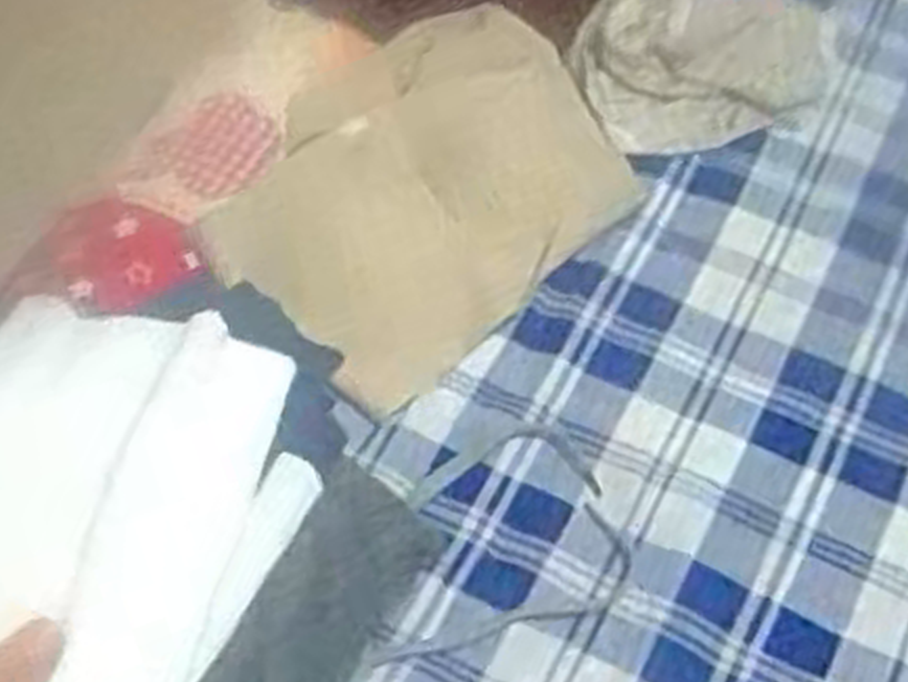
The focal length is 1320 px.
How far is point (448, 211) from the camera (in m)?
0.806
